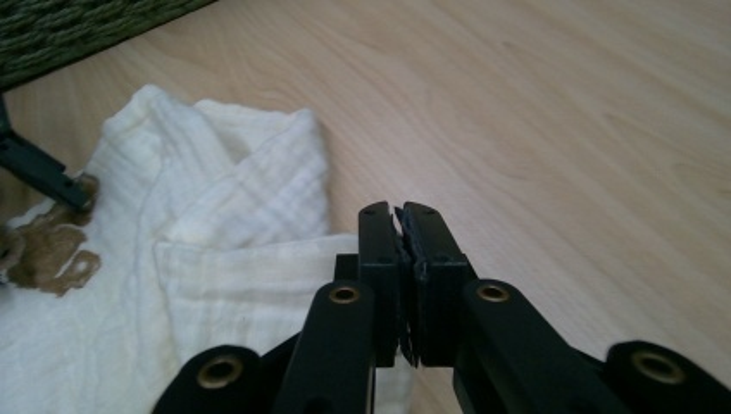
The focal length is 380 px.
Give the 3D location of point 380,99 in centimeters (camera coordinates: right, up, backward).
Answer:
(0.9, 6.1, -21.4)

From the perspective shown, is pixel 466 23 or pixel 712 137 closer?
pixel 712 137

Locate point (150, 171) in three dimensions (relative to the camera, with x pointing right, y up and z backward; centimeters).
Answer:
(-11.2, 1.8, -19.6)

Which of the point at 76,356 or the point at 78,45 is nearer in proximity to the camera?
the point at 76,356

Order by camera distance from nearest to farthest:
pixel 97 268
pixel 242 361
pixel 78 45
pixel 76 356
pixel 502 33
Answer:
pixel 242 361
pixel 76 356
pixel 97 268
pixel 502 33
pixel 78 45

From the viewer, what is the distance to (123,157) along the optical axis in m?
0.200

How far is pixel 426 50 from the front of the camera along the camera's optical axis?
0.763 feet

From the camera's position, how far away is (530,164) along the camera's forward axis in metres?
0.181

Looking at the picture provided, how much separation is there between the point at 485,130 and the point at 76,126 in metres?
0.243

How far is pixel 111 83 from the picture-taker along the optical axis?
0.814 ft

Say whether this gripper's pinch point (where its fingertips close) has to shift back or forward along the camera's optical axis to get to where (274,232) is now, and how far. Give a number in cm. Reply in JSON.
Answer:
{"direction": "forward", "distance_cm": 6.1}

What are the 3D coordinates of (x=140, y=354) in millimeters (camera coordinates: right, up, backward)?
(-91, -60, -151)

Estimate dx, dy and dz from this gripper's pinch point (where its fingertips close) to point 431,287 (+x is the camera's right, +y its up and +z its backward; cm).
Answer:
(0.5, -1.0, 3.8)

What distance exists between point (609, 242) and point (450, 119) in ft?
0.311

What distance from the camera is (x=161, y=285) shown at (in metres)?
0.165

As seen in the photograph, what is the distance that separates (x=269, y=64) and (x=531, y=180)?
17.3 centimetres

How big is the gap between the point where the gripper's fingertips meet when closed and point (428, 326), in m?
0.041

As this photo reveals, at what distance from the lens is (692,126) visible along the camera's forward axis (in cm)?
18.3

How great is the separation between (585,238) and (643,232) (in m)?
0.025

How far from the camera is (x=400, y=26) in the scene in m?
0.248

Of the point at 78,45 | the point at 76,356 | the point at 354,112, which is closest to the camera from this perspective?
the point at 76,356

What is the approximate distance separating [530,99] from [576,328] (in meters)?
0.122

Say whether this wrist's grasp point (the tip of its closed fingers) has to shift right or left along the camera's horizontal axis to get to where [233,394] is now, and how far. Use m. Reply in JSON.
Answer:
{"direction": "left", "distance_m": 0.027}

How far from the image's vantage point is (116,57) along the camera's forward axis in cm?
26.3

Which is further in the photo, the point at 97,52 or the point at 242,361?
the point at 97,52

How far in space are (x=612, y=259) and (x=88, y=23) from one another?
340 mm

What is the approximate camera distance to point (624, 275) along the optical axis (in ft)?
0.489
